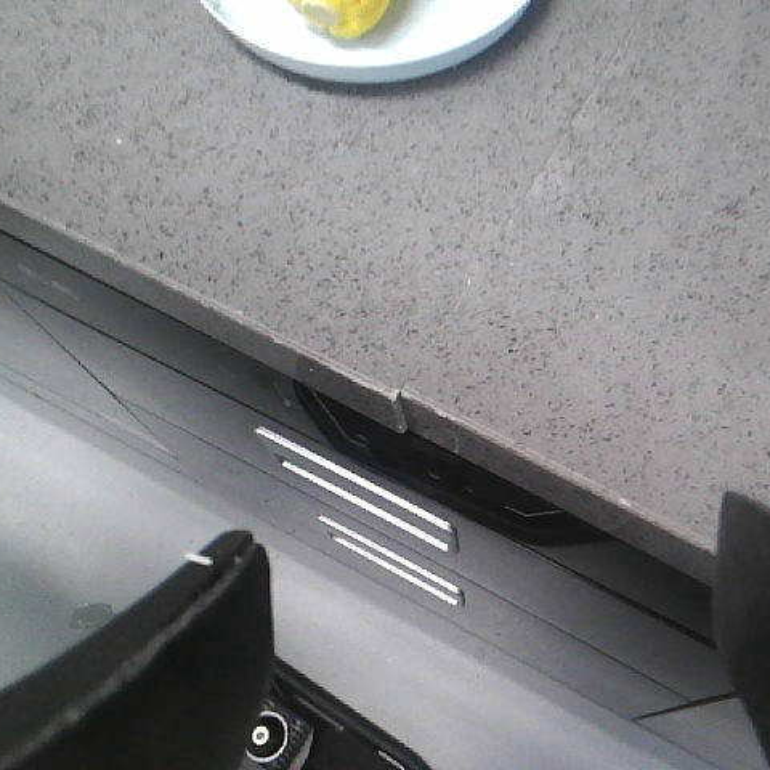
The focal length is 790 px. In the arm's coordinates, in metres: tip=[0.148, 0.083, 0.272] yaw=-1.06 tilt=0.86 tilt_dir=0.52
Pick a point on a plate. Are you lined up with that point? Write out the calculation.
Plate: at (421, 39)
Spot straight below the gripper: (507, 707)
Error right in the image ≈ -0.035 m
Error up in the image ≈ 0.296 m
Image right, in the arm's axes = (cos(yaw), sin(yaw)) = (cos(-1.06), sin(-1.06)) = (0.489, -0.872)
Image up, in the arm's axes = (-sin(yaw), cos(yaw)) = (0.872, 0.489)
Move = error right * image right + error up * image up = -0.035 * (0.489, -0.872) + 0.296 * (0.872, 0.489) = (0.241, 0.175) m
Goal = tip + move = (0.148, 0.083) + (0.241, 0.175) = (0.389, 0.258) m
Length of the move = sqrt(0.241^2 + 0.175^2) = 0.298 m
Lined up (within 0.02 m)? 0.298 >= 0.02, so no
